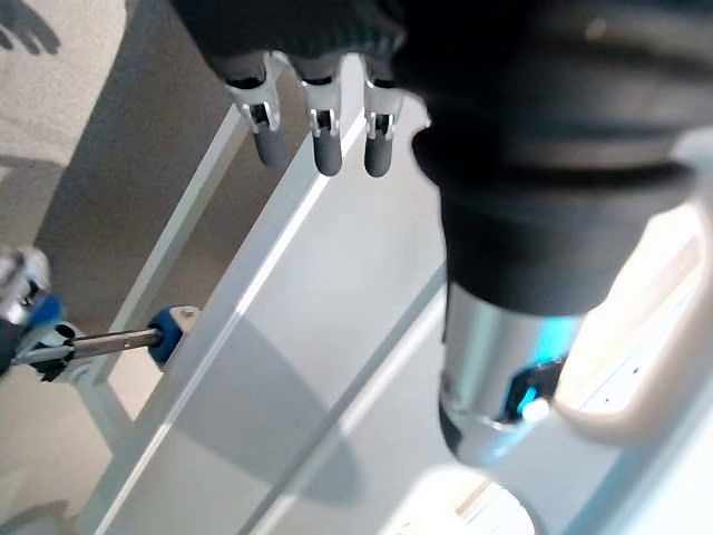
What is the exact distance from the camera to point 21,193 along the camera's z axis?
54.8 cm

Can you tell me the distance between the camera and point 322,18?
61 millimetres

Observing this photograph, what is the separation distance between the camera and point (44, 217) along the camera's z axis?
1.933 ft

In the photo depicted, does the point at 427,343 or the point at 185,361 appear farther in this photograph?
the point at 185,361

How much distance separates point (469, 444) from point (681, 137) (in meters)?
0.079

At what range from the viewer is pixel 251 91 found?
0.406 feet

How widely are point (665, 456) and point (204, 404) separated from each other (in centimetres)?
31.7

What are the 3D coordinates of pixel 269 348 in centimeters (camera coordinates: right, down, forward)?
(-7.7, 5.0, 28.0)

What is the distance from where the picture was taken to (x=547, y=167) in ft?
0.169

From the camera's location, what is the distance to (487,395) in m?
0.081

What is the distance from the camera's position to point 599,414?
0.200m

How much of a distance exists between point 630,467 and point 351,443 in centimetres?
16.0

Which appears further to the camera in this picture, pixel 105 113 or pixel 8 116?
pixel 105 113

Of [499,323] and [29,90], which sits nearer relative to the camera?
[499,323]

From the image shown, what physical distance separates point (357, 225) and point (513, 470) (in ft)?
0.612

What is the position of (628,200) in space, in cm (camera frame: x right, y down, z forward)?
(3.9, -1.3, 5.2)

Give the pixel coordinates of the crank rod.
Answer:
(113,336)

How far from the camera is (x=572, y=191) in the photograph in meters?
0.052
